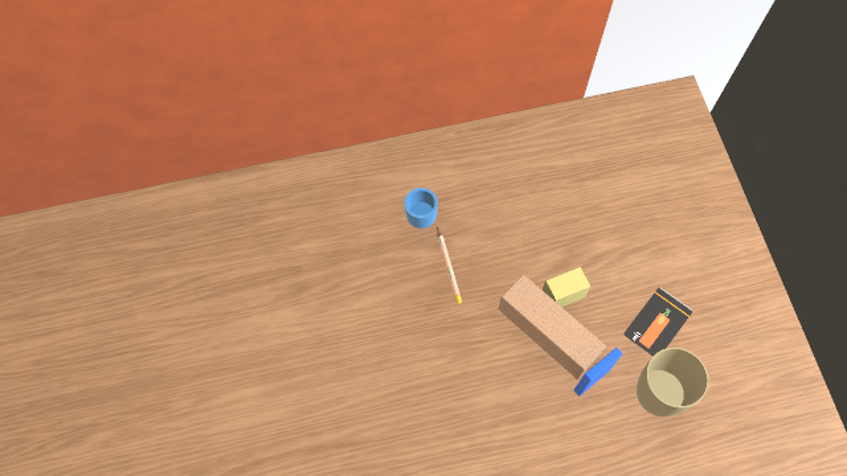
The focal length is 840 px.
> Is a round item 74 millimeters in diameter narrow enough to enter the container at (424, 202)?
No
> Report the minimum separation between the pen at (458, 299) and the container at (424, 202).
9 millimeters
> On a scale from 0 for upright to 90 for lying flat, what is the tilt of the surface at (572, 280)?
90 deg
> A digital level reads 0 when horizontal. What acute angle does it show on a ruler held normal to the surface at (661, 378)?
89 deg
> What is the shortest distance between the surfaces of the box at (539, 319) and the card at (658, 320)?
46 millimeters
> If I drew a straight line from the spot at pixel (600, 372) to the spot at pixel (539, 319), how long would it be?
105 millimeters
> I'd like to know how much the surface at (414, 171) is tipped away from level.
0 deg
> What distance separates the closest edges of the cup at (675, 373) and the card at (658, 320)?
14 millimeters
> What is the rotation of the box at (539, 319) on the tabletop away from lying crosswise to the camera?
44 deg
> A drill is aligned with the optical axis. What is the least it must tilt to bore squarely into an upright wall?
67 deg
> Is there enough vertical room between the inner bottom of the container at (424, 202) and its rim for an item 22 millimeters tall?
Yes
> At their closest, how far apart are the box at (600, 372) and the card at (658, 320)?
51 millimeters
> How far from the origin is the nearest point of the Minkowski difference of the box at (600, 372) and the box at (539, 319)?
7 millimeters
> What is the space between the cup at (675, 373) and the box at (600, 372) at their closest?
32 millimeters
